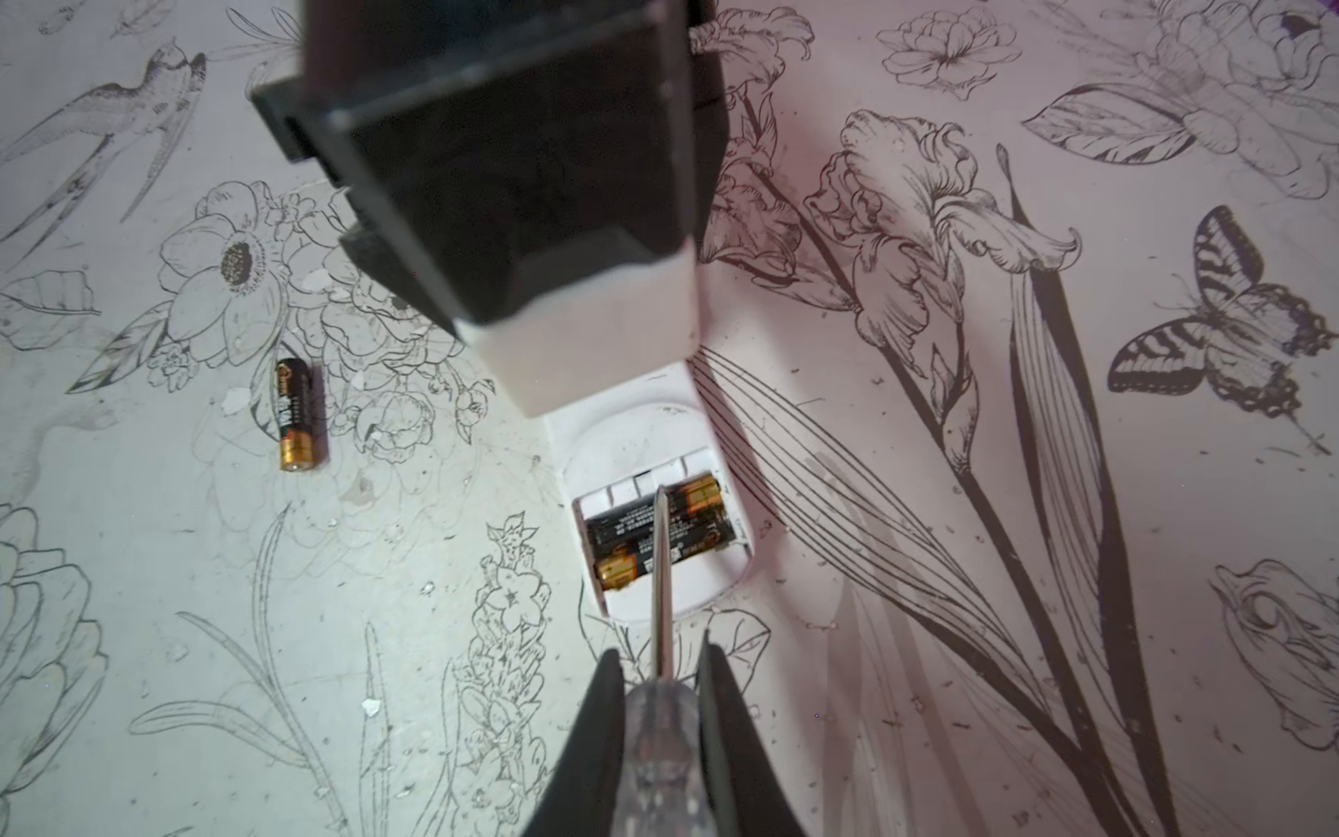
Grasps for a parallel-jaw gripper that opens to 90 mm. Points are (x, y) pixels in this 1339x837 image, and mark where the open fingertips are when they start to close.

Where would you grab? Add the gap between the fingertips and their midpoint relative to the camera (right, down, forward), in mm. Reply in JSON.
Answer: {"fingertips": [[265, 428], [340, 402]], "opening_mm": 31, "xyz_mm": [-142, 3, 188]}

